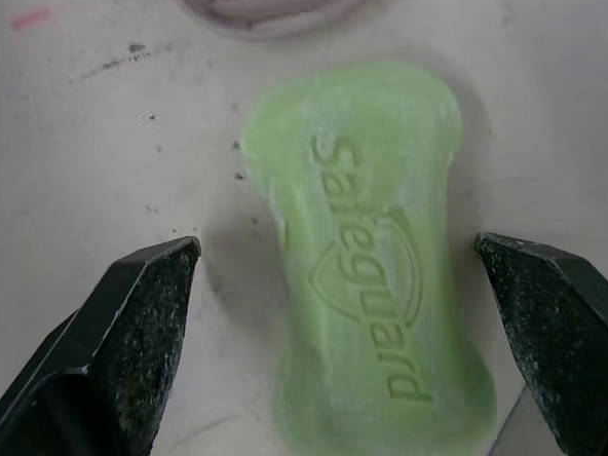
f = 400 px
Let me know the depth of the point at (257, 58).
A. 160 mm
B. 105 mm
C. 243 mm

B

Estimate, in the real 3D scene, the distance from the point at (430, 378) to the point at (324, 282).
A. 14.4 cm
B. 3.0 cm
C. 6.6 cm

B

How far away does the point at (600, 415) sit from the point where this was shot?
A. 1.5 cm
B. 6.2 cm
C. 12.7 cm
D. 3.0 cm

B

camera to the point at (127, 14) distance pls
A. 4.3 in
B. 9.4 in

A

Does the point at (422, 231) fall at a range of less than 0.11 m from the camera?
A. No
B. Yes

B

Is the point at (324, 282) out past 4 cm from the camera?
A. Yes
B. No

A

